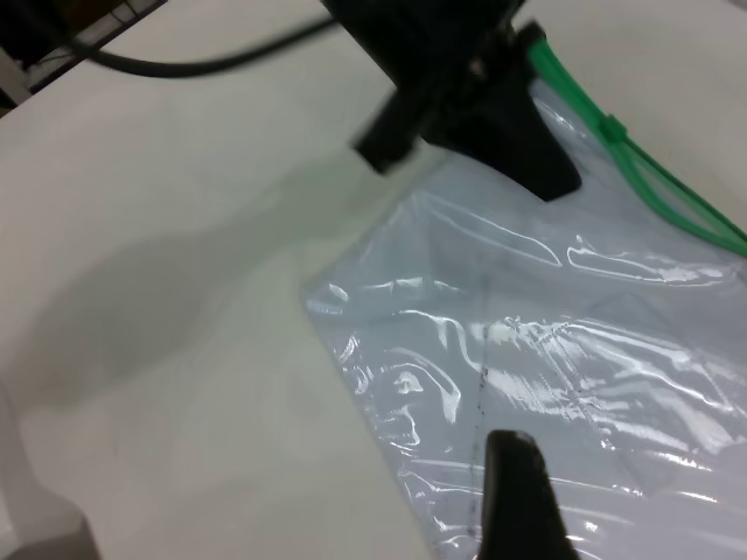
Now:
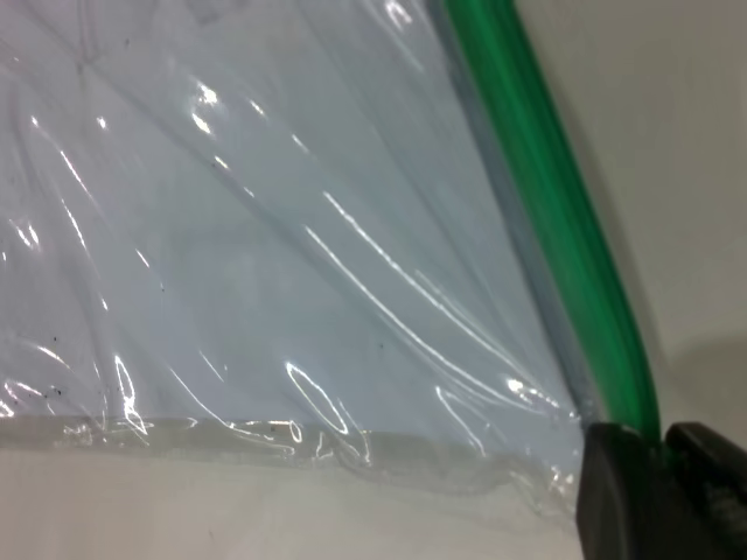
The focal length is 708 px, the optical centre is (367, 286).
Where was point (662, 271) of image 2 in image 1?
out of view
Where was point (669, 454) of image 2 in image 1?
on the gripper
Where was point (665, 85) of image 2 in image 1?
out of view
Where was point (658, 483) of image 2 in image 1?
on the gripper
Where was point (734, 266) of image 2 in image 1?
out of view
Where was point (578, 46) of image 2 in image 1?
out of view
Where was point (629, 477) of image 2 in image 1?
on the gripper
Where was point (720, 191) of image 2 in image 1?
out of view
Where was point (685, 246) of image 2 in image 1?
out of view
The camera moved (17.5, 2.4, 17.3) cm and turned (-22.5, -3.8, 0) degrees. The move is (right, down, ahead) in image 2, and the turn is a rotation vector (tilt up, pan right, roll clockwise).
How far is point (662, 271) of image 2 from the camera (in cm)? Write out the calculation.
Same point in image 1: out of view, so can't triangulate
Depth ≈ 15.5 cm
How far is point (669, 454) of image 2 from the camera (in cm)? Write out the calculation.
Same point in image 1: it moves with the camera, so can't triangulate
Depth ≈ 11.4 cm
